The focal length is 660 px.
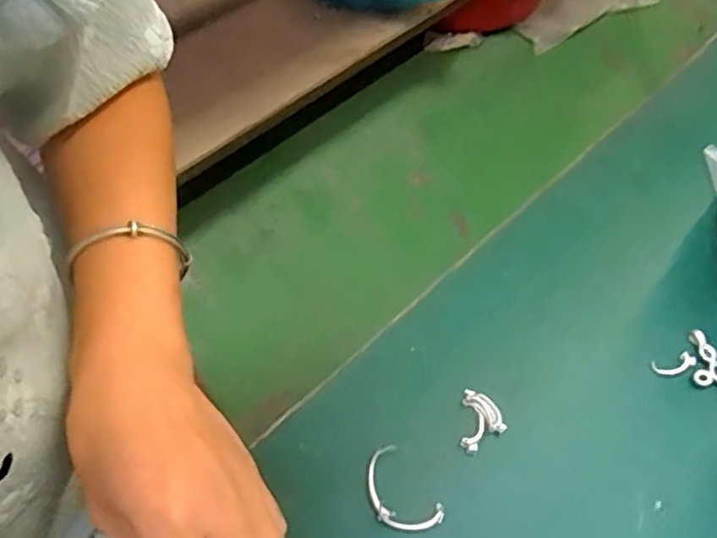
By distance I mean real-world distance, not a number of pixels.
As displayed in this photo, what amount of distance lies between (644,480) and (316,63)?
3.203ft

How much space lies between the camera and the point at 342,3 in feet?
3.889

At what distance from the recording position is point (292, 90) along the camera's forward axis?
3.779 feet

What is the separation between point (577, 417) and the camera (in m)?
0.325

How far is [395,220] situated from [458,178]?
0.151 m

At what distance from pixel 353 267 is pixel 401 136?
11.91 inches

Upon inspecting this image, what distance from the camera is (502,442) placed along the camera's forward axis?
0.318 meters

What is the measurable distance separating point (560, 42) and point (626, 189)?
1130mm

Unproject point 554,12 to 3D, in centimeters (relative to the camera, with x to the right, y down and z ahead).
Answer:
(42.0, -55.0, 140.6)

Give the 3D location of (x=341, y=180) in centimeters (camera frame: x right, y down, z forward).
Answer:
(-3.4, -17.3, 128.5)

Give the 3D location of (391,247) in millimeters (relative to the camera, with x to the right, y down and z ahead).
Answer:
(63, -41, 1245)

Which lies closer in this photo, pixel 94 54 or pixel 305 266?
pixel 94 54

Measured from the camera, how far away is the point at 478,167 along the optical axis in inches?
51.07

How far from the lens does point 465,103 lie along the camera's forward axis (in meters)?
1.369

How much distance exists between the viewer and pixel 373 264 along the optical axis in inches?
48.41

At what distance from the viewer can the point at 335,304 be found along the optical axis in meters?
1.206

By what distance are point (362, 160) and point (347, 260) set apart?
0.217 meters

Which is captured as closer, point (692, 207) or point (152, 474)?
point (152, 474)

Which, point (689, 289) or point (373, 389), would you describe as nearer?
point (373, 389)

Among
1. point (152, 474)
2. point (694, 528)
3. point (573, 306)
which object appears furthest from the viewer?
point (573, 306)

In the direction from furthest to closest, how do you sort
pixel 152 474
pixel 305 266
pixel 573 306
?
pixel 305 266 → pixel 573 306 → pixel 152 474

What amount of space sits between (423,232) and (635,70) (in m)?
0.559

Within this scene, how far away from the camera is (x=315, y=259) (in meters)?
1.225
